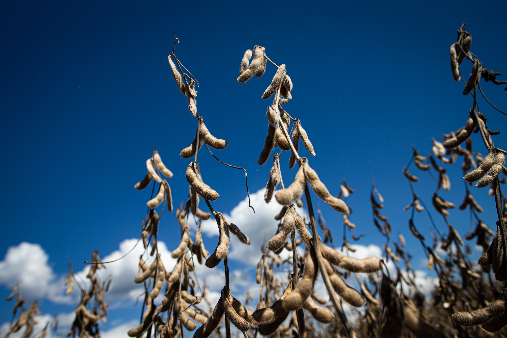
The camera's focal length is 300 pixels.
Between the dried soybean pod near column 303, row 284 and the fuzzy pod near column 350, row 261, how far is it? 4.0 centimeters
How do the dried soybean pod near column 303, row 284 and pixel column 504, row 259 compare, which is closer to the camera? The dried soybean pod near column 303, row 284
Compute the depth of the fuzzy pod near column 350, row 261 in camera coordinates. 22.8 centimeters
